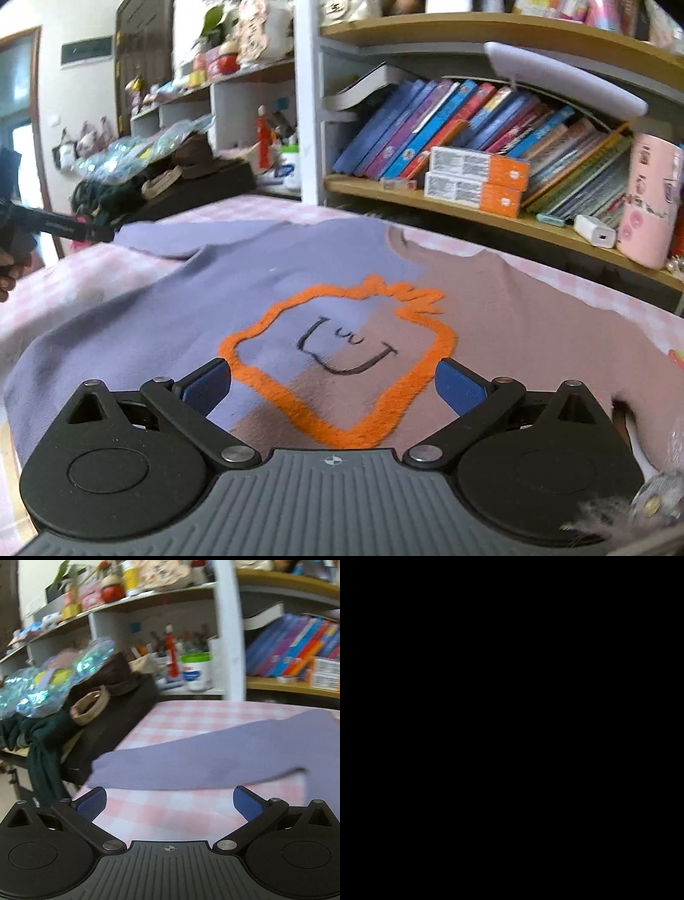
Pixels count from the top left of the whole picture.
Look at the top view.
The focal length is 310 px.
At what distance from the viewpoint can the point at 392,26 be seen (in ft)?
1.156

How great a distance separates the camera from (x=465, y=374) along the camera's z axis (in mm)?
99

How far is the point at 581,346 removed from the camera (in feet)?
0.649

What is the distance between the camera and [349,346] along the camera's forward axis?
0.694 ft

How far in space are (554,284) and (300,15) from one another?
556 millimetres

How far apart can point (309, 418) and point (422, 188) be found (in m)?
0.428

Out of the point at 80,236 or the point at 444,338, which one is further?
the point at 80,236

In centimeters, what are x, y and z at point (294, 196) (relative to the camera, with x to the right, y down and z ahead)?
(-7.7, -19.0, 66.6)

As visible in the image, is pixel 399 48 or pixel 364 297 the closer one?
pixel 364 297

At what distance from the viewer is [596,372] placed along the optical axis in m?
0.172

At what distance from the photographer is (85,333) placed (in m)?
0.214

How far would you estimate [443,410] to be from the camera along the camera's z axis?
160 mm

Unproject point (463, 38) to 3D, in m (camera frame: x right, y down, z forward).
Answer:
(0.205, -0.380, 0.351)

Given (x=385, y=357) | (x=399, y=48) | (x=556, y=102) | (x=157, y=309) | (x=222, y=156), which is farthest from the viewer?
(x=222, y=156)

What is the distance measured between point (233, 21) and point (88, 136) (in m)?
1.648

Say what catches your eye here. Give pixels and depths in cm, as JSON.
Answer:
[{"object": "neckline", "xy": [401, 238], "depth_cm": 36.7}, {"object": "sweatshirt", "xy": [150, 307], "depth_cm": 25.5}]

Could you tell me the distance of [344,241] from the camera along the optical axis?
354 mm

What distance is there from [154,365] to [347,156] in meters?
0.504
